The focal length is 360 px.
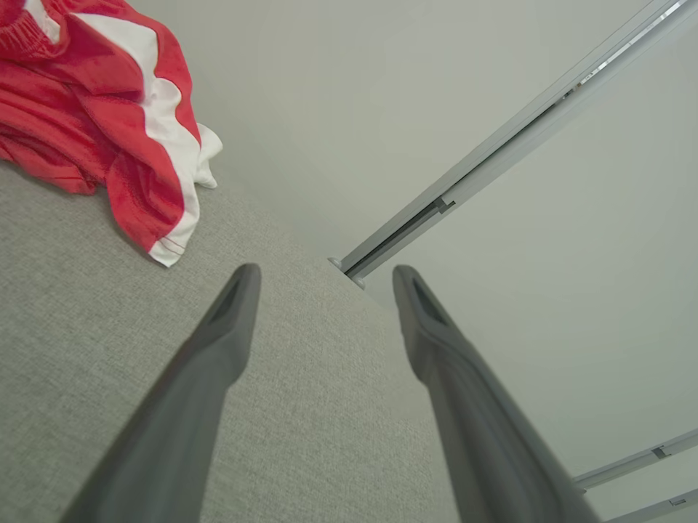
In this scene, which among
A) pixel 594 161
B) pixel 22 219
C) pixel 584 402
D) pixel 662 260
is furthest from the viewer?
pixel 584 402

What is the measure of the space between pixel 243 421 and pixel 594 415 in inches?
44.92

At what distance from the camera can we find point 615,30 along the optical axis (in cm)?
55.8

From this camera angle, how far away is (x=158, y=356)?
0.667ft

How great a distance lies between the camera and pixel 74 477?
14.6 cm

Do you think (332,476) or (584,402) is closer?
(332,476)

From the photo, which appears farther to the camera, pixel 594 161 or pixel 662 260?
pixel 662 260

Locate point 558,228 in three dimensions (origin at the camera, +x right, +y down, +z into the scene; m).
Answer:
(0.429, -0.068, 0.734)

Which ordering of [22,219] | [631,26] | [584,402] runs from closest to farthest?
[22,219], [631,26], [584,402]

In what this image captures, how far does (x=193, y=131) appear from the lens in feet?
0.900

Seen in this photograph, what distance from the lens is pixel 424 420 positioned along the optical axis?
0.371 m

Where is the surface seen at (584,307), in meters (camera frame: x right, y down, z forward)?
(0.544, 0.107, 0.827)

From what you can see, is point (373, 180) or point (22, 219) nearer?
point (22, 219)

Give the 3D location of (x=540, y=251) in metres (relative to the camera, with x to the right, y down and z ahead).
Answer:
(0.408, -0.021, 0.763)

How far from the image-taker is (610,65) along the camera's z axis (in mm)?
585

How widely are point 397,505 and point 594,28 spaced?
0.730 meters

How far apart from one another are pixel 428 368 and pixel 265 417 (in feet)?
0.613

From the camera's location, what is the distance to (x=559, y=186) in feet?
2.267

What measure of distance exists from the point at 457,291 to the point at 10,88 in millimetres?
793

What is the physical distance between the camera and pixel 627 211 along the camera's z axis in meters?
0.707

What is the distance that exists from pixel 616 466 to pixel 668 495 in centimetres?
20.9

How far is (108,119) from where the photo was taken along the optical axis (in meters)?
0.223
